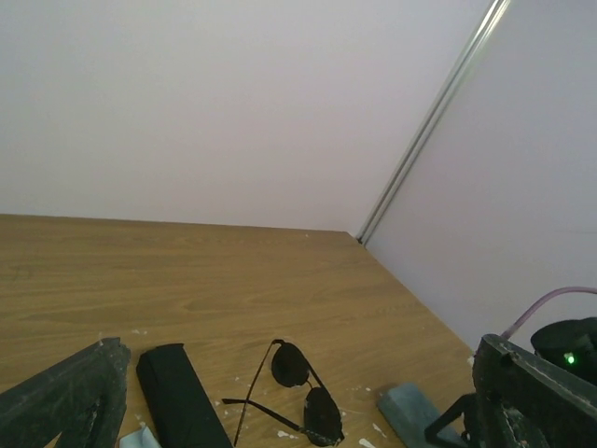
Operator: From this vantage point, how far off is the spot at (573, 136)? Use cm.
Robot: About 70.4cm.
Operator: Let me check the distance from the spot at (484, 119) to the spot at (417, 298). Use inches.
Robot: I get 17.9in.
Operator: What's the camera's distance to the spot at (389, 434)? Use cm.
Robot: 48.7cm from the camera.
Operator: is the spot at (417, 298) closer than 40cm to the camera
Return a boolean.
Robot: false
